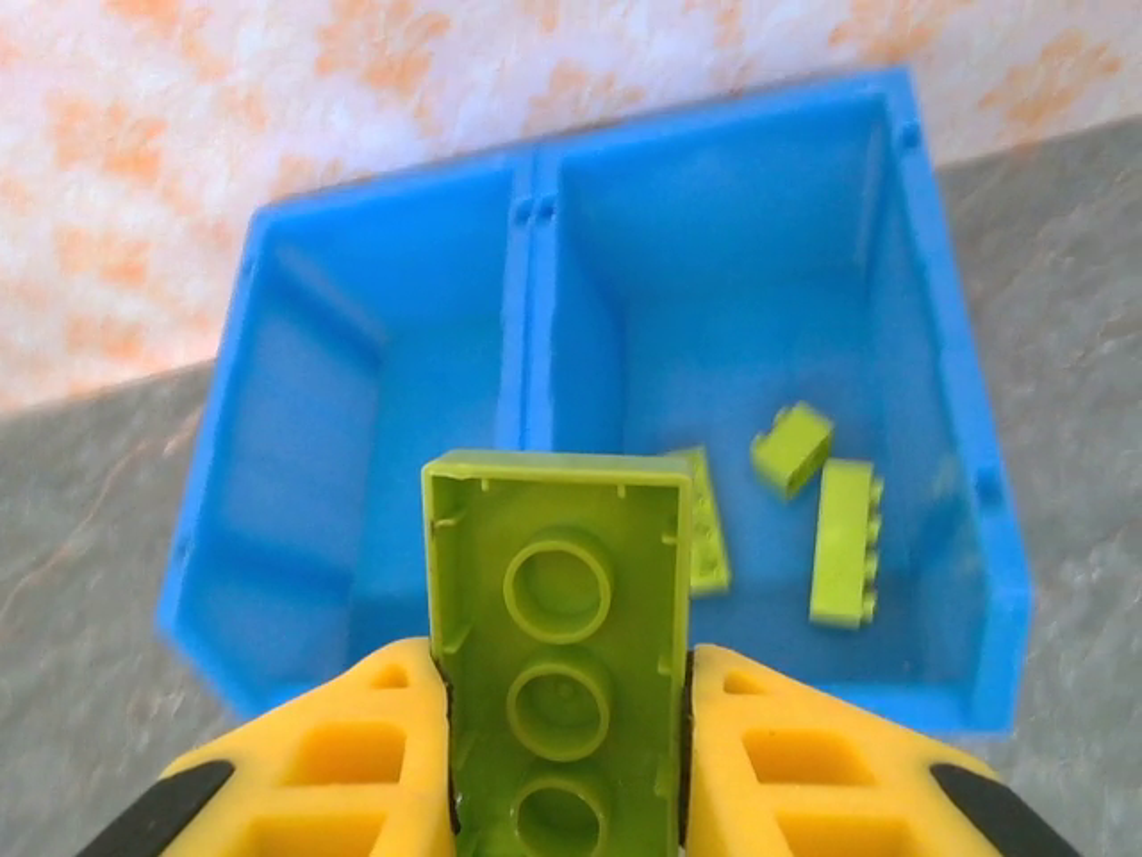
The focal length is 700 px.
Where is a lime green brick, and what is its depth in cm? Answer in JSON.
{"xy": [557, 552], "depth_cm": 8.1}
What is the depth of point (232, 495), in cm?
30.4
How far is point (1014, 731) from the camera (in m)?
0.270
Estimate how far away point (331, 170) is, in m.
0.351
